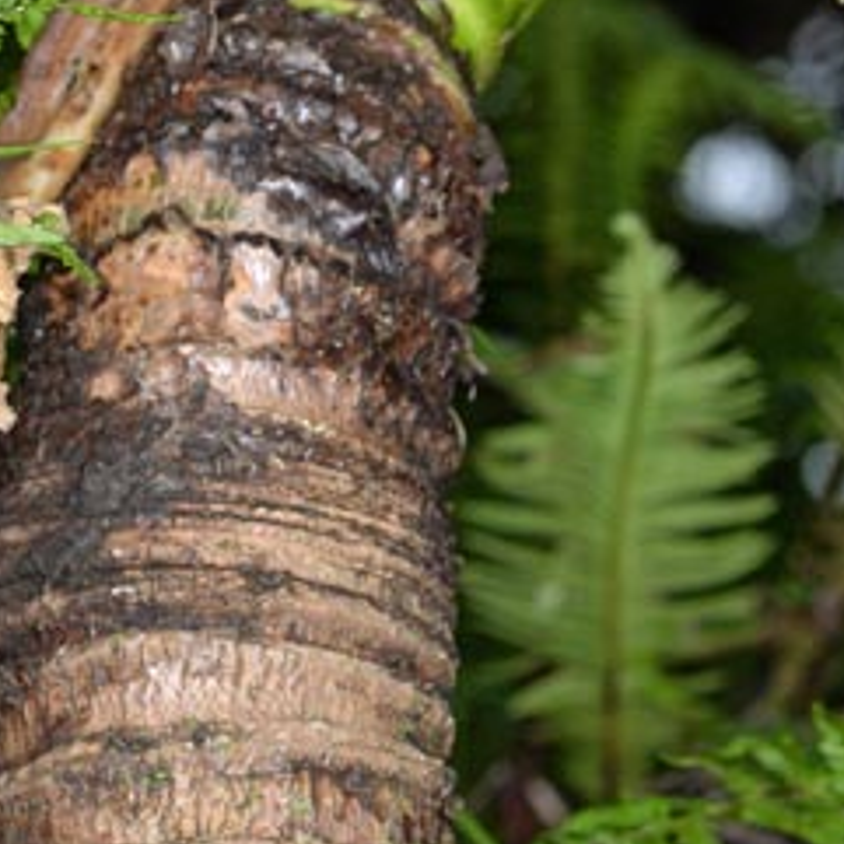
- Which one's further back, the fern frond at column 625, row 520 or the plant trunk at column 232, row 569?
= fern frond
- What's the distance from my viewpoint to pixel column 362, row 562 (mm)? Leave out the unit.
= 543
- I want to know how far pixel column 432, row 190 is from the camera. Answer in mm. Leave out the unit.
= 564
